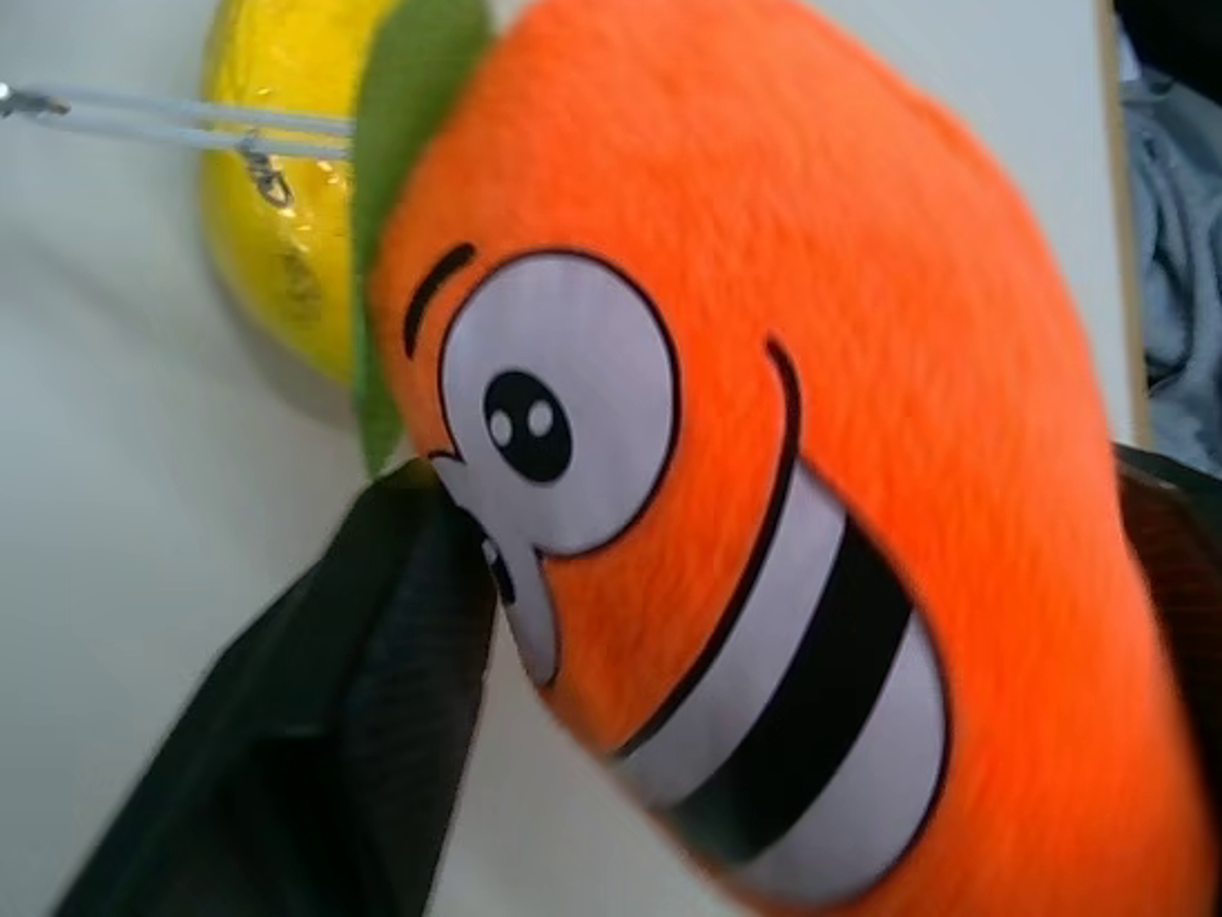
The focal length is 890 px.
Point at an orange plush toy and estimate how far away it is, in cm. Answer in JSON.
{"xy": [721, 326], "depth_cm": 6.2}
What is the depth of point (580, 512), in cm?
6.6
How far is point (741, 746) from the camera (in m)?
0.063
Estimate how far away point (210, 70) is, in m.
0.130
